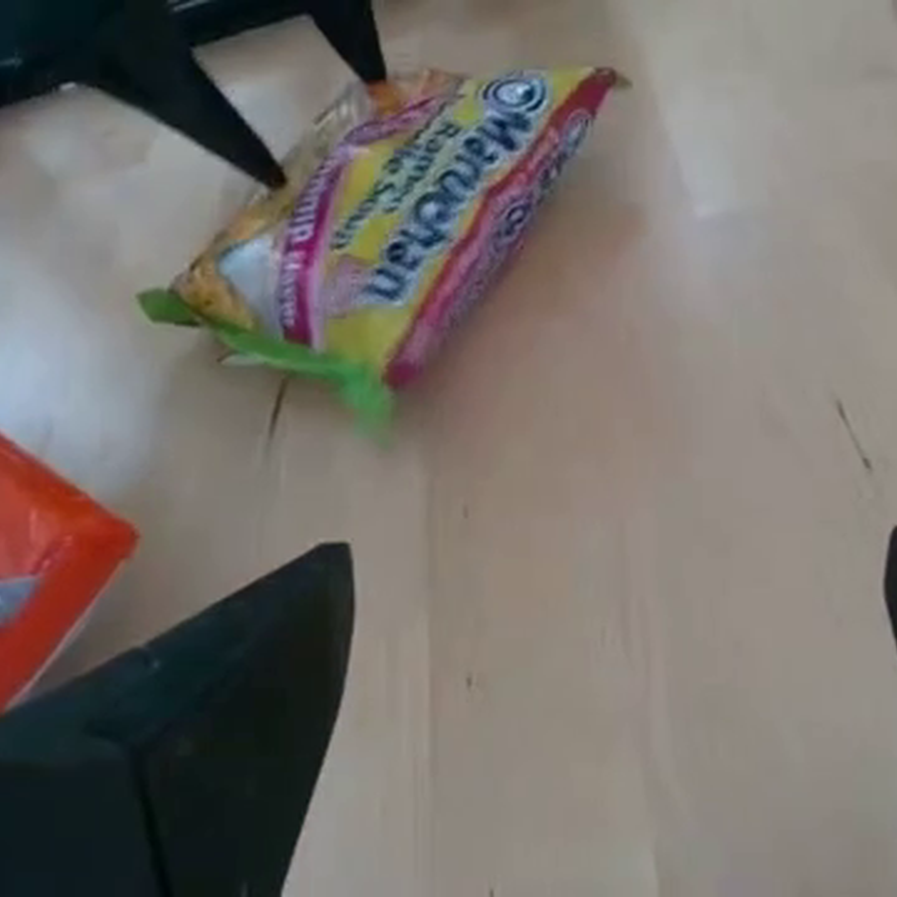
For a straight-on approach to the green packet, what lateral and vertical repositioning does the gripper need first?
5.3cm left, 3.4cm up.
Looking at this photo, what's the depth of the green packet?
Around 23.7cm.
